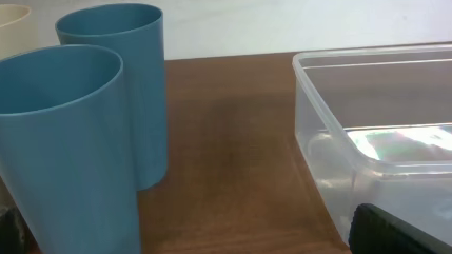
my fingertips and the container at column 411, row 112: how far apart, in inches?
The fingertips are 15.6 in from the container at column 411, row 112.
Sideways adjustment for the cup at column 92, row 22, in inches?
Estimate: 3.7 in to the left.
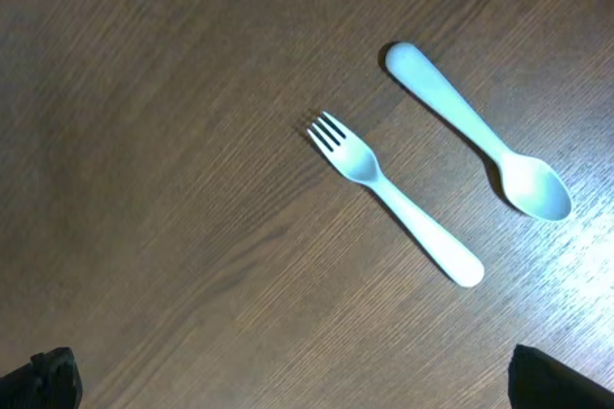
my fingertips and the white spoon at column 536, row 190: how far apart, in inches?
The fingertips are 10.2 in from the white spoon.
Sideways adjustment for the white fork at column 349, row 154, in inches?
Estimate: 1.7 in to the right.
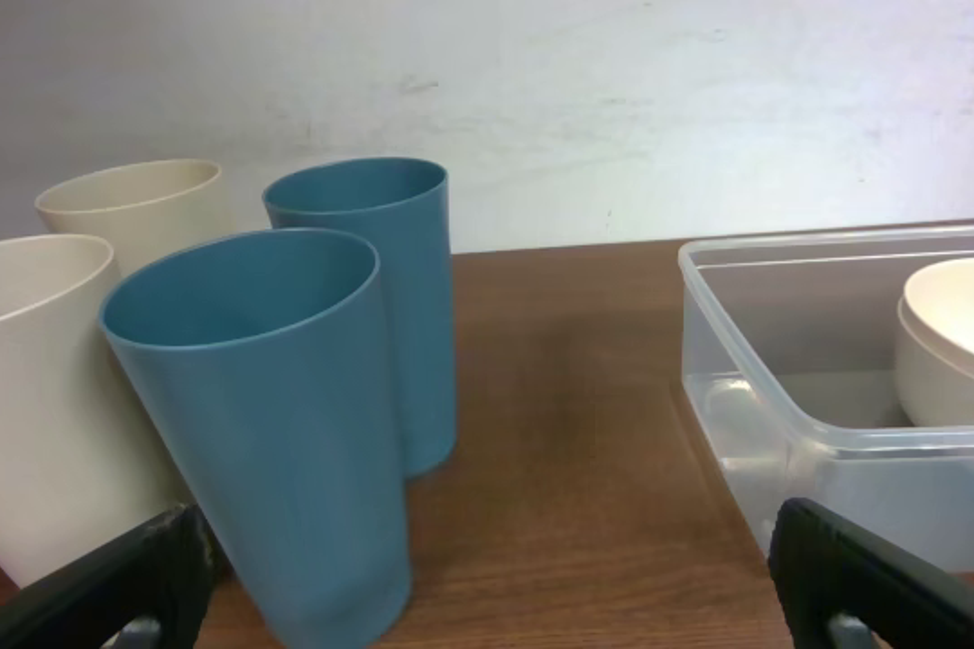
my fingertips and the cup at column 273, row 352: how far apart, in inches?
The fingertips are 4.1 in from the cup at column 273, row 352.
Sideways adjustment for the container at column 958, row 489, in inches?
Estimate: 7.2 in to the right.
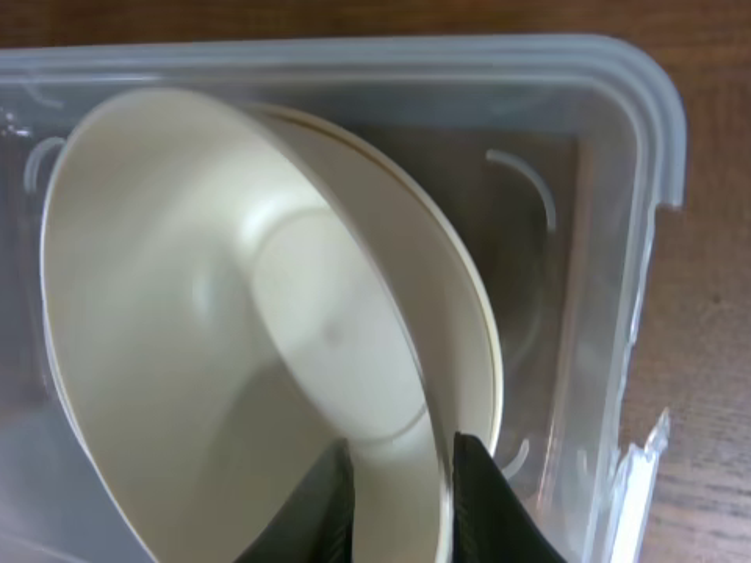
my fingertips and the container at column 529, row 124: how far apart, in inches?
The fingertips are 5.6 in from the container.
